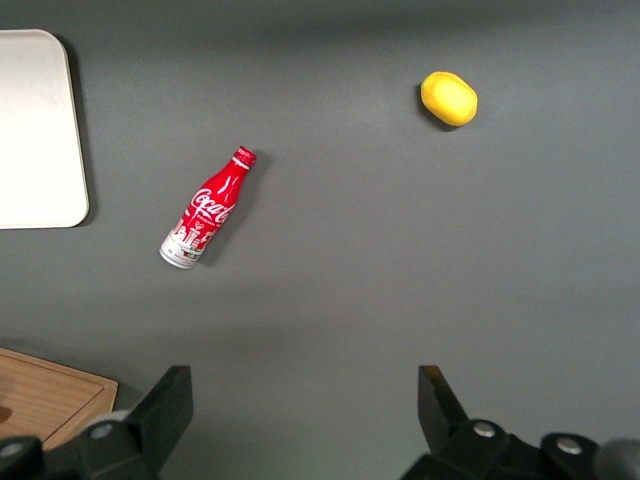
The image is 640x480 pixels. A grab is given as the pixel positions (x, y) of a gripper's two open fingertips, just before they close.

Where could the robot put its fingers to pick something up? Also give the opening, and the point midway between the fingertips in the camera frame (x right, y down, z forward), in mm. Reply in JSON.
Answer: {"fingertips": [[427, 121], [465, 78]], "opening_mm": 74, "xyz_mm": [165, -190, 519]}

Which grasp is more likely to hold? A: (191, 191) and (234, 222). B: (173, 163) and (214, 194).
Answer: A

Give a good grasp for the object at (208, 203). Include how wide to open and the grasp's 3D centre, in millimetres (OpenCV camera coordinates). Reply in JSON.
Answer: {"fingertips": [[191, 192], [232, 223]], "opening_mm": 73, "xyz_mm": [-161, -46, 554]}

